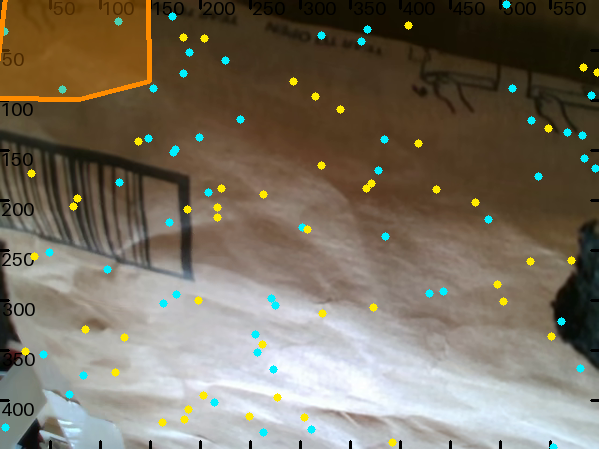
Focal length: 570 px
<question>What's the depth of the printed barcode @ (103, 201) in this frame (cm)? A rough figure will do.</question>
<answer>15</answer>
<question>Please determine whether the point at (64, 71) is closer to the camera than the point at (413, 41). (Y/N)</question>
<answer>Y</answer>
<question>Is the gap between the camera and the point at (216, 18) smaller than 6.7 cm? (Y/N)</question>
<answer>N</answer>
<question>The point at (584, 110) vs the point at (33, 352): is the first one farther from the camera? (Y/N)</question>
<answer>N</answer>
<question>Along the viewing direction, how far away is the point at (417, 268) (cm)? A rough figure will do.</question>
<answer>14</answer>
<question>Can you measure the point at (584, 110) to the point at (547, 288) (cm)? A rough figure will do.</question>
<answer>4</answer>
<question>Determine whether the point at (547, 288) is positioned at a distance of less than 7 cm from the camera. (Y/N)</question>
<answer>N</answer>
